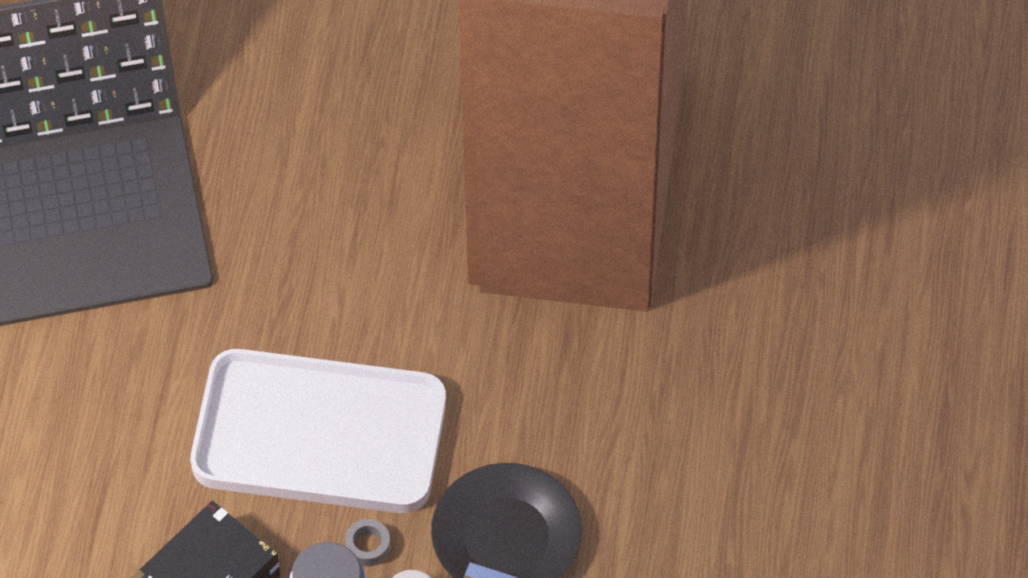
Q: Work out how far the plate seen at (507, 523) is from the tray seen at (319, 430). Write numbers in words.
A: Twenty-four centimetres
Q: Work out how far the spot at (167, 97) is from the spot at (1008, 283). Write numbers in words.
A: One hundred centimetres
Q: Work out how far the spot at (736, 361) is from the spot at (621, 169). Write numbers in words.
A: Thirty-three centimetres
Q: Work out how far the spot at (624, 88) is from the spot at (70, 71). Write numbers in words.
A: Seventy-six centimetres
Q: What distance is the plate seen at (507, 523) from the camera at? Write numbers in words.
A: Four hundred centimetres
Q: From where this photo was taken, how far away is the tray seen at (319, 430)? Write numbers in words.
A: Four hundred seven centimetres
Q: In this picture, how far from the camera is the spot at (624, 88)? Write numbers in words.
A: Three hundred seventy-six centimetres
